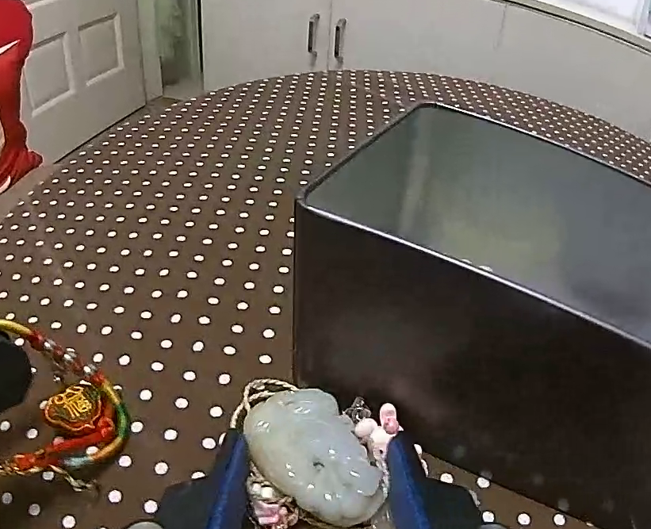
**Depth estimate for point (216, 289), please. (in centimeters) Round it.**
Approximately 18 cm.

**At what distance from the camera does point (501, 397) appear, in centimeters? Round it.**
Somewhere near 11 cm.

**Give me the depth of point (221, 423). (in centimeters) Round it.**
Looks like 14 cm.

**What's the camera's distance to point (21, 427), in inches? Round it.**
Looks like 5 in.

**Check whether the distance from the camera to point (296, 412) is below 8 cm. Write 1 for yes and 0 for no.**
0

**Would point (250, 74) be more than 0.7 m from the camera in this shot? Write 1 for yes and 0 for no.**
1

